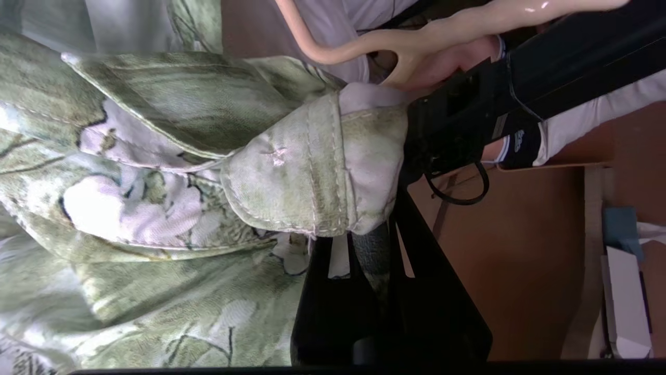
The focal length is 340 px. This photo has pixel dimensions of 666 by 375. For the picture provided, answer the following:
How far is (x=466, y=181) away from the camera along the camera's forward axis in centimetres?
130.4

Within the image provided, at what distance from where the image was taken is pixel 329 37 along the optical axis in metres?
0.494

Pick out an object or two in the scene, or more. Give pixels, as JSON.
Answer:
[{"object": "hanger", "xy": [415, 39]}]
